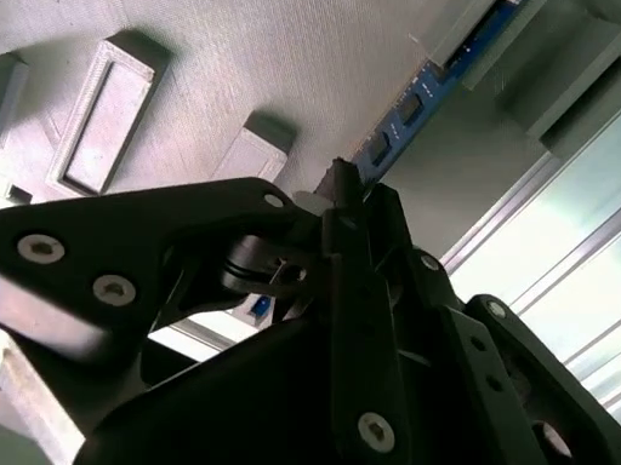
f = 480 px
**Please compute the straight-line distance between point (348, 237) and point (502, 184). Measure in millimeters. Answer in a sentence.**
distance from point (348, 237) to point (502, 184) is roughly 86 mm

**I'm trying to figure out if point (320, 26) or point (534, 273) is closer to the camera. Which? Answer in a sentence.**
When point (320, 26) and point (534, 273) are compared by distance to the camera, the closer is point (320, 26).

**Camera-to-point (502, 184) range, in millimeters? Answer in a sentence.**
In this image, the depth of point (502, 184) is roughly 170 mm.

